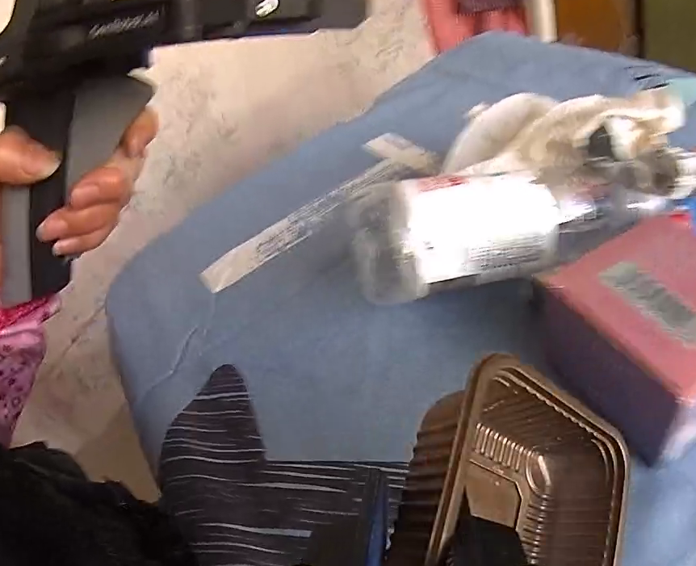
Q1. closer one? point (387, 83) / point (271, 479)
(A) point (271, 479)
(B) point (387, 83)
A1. A

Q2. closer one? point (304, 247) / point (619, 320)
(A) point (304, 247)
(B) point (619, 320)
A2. B

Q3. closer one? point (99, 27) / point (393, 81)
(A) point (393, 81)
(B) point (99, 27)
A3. B

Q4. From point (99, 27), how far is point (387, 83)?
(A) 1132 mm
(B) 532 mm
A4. A

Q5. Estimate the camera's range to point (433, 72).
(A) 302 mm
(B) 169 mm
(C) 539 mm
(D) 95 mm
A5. C

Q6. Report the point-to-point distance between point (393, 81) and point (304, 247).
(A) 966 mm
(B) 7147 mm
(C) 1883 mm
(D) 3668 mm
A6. A

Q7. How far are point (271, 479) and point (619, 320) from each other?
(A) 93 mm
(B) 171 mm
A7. B

